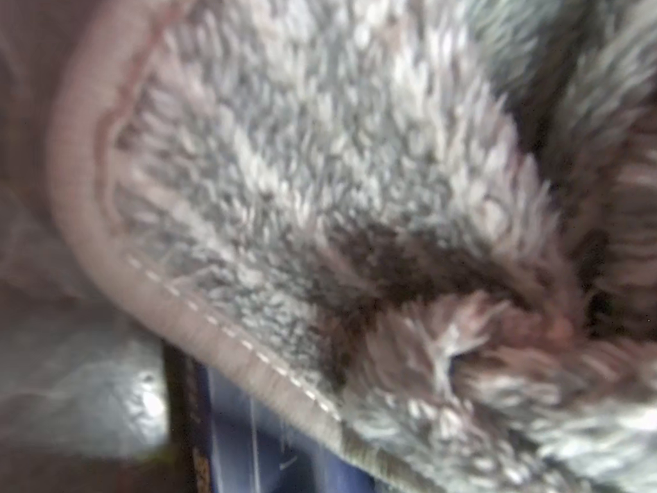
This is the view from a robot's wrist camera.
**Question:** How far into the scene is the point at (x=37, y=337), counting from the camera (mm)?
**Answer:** 63 millimetres

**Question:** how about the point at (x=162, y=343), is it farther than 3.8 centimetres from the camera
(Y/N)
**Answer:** Y

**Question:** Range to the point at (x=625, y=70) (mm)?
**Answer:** 59 millimetres

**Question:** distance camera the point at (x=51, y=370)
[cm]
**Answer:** 6.5 centimetres

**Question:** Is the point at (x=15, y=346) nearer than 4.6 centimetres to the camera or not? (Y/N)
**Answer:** N

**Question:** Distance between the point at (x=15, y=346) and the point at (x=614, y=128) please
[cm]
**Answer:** 8.9 centimetres

